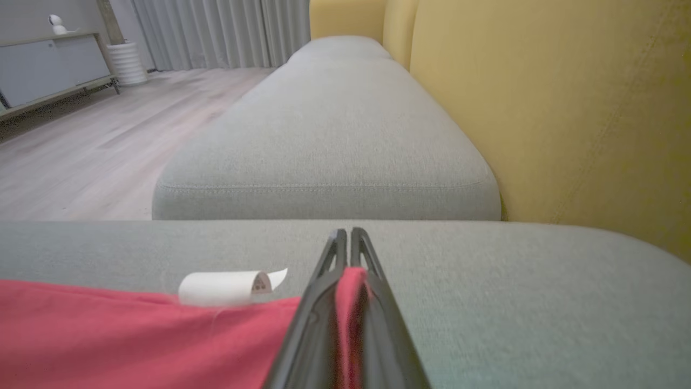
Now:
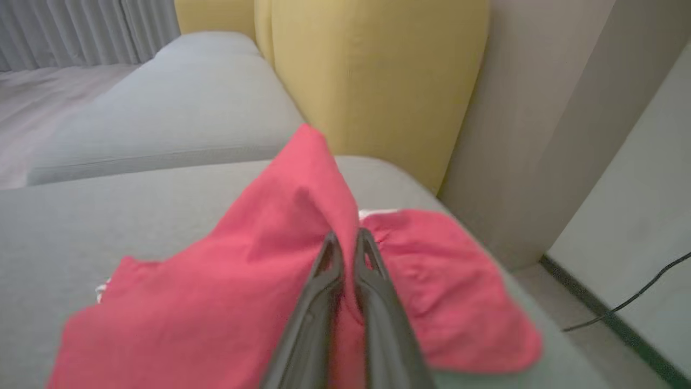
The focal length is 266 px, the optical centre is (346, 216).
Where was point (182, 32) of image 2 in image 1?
[312, 37]
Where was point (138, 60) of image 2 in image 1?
[270, 64]
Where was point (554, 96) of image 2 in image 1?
out of view
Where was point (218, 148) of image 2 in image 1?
[371, 186]
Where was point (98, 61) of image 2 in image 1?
[238, 64]
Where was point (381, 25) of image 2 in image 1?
out of view
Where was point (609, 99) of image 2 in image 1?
out of view
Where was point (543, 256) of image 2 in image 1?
out of view
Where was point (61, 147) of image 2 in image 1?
[191, 163]
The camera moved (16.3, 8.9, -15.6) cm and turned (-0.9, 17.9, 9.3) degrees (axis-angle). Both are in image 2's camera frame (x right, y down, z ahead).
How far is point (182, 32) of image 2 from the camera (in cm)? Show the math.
Match in image 1: (312, 37)
Lens distortion: small
With the camera's turn undone = (312, 37) rotated by (0.9, -17.9, -9.3) degrees = (186, 26)
Disparity in y = 26 - 32 = -6 px, too small to triangulate
Estimated depth ~ 211.4 cm
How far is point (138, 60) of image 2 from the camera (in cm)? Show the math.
Match in image 1: (270, 64)
Lens distortion: too large to triangulate
Estimated depth ~ 270.4 cm
